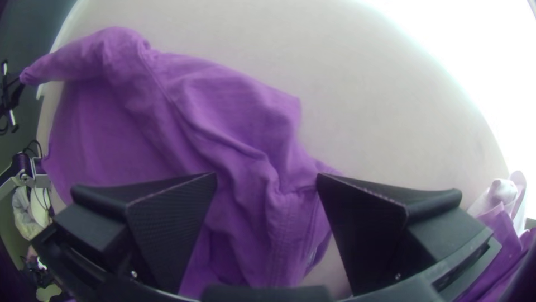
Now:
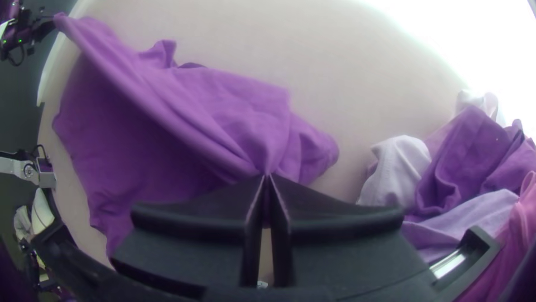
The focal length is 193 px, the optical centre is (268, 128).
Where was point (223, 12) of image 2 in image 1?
[229, 34]
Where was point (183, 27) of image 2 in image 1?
[179, 50]
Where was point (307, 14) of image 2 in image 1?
[343, 54]
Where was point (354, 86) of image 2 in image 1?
[387, 168]
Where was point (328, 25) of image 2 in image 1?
[369, 75]
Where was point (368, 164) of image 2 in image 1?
hidden
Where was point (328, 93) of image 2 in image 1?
[354, 176]
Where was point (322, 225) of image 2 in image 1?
on the gripper
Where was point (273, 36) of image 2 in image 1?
[293, 84]
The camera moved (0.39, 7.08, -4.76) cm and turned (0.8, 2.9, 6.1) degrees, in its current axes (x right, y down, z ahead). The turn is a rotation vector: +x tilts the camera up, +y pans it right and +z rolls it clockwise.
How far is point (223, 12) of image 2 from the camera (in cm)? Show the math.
In image 1: (229, 34)
Lens distortion: too large to triangulate
Depth by eye ~ 21.9 cm
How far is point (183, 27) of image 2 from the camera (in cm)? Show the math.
In image 1: (179, 50)
Lens distortion: too large to triangulate
Depth by eye ~ 22.4 cm
